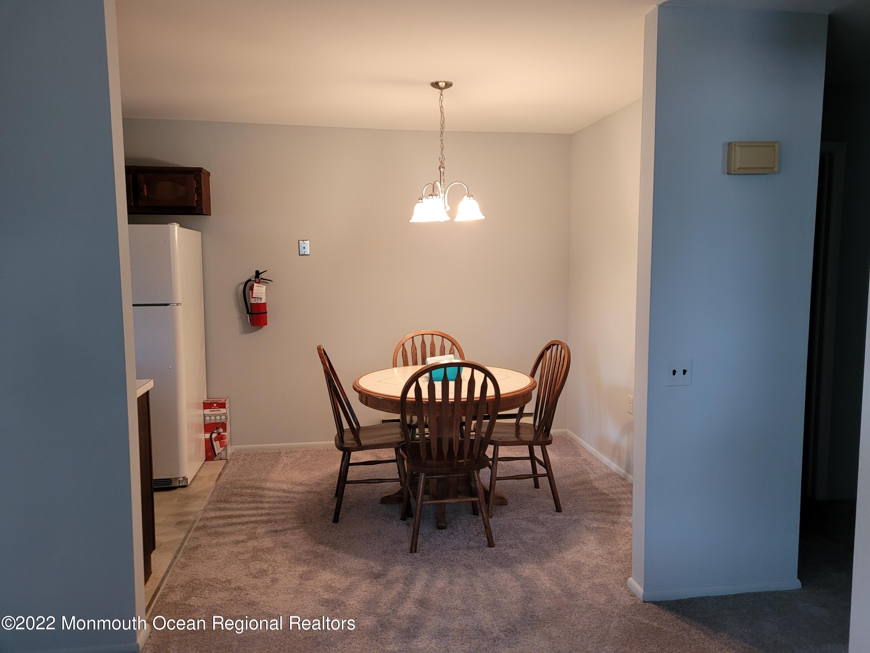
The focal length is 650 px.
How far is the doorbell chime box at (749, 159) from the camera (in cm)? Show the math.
Opposite edges: (727, 157), (778, 157)
Actual size ≈ 20.7 cm
Size in the image = 778 - 727 = 51 px
Distance from the camera = focal length · actual size / size in the image = 650 · 20.7 / 51 = 263.8 cm
